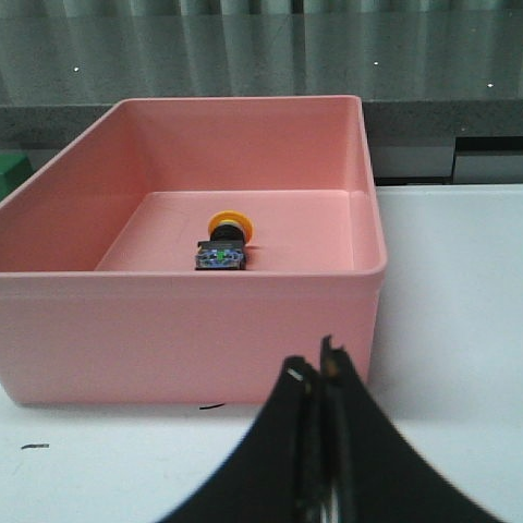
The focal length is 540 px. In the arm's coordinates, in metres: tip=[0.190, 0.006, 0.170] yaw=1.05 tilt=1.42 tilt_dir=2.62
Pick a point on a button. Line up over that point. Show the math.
Button: at (222, 243)
Spot straight below the gripper: below the picture
Error right in the picture ~ -0.078 m
Error up in the picture ~ 0.289 m
Picture right, in the arm's axes = (cos(yaw), sin(yaw)) = (cos(1.05), sin(1.05)) = (0.498, 0.867)
Picture up, in the arm's axes = (-sin(yaw), cos(yaw)) = (-0.867, 0.498)
Move = error right * picture right + error up * picture up = -0.078 * (0.498, 0.867) + 0.289 * (-0.867, 0.498) = (-0.289, 0.076) m
Target = tip + move = (0.190, 0.006) + (-0.289, 0.076) = (-0.099, 0.082) m
Distance to move = sqrt((-0.289)**2 + 0.076**2) = 0.299 m
Lined up before moving (within 0.02 m)? 0.299 >= 0.02, so no
